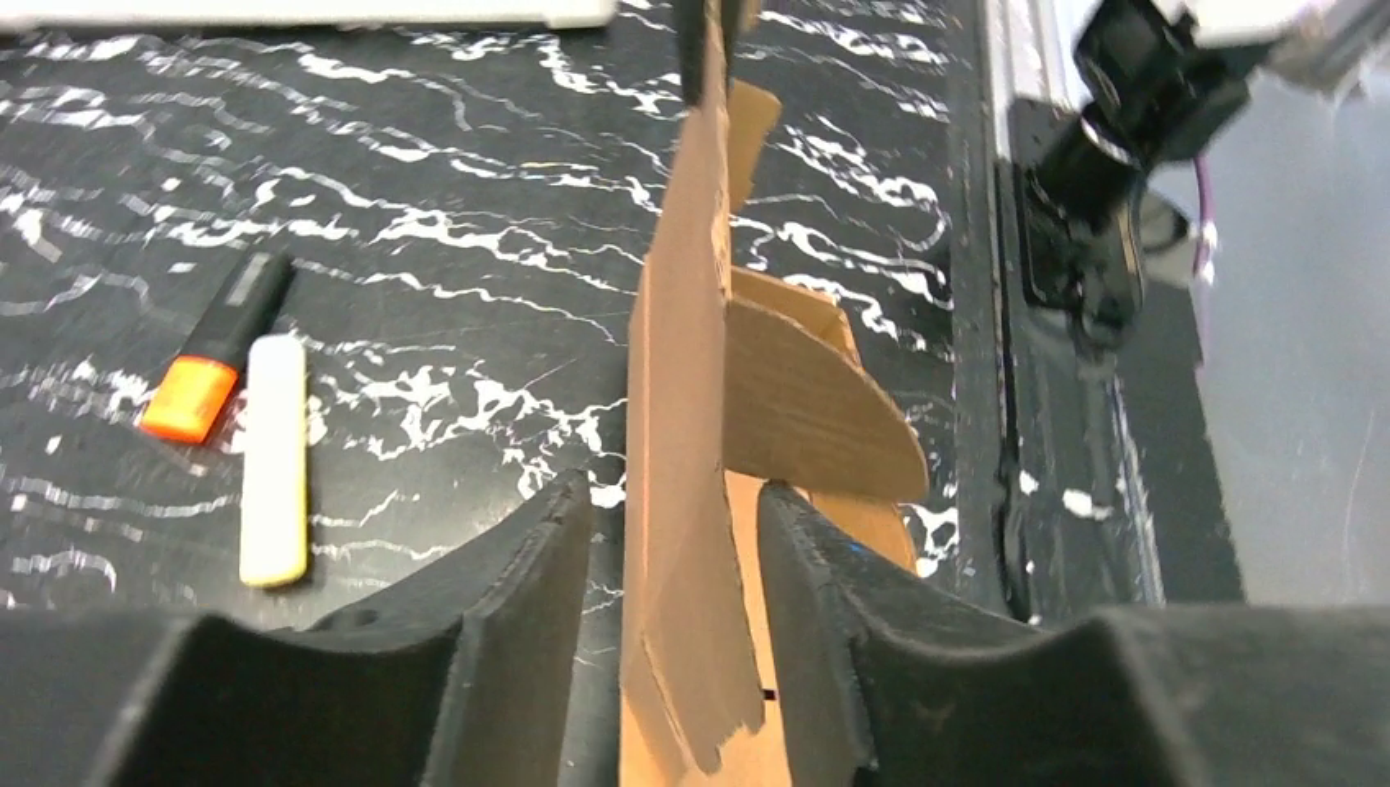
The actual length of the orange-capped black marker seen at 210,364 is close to 4.1 in.
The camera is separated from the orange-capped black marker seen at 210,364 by 12.4 in.
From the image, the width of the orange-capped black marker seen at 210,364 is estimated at 1.1 in.
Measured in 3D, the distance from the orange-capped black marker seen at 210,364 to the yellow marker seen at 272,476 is 2.6 in.
